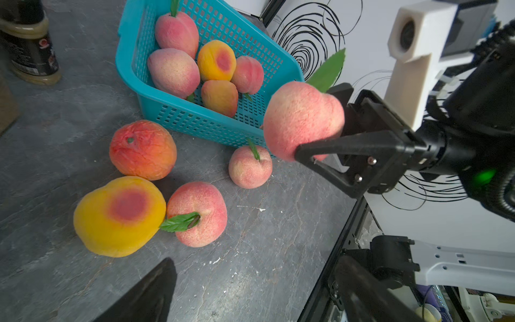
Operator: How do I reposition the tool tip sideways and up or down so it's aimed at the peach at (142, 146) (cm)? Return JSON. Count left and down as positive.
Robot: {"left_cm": 12.8, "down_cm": -1.1}
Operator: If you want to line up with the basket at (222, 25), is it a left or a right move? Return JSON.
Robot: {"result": "left"}
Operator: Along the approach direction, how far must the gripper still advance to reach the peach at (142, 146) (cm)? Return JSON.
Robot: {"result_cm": 12.7}
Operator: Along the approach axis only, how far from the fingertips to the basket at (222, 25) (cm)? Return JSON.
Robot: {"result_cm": 38.2}
